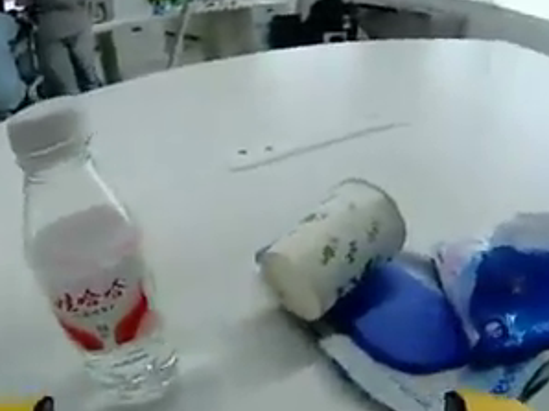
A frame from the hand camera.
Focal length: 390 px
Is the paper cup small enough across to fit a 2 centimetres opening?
No.
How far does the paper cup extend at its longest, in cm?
Best guess, 9.6 centimetres.
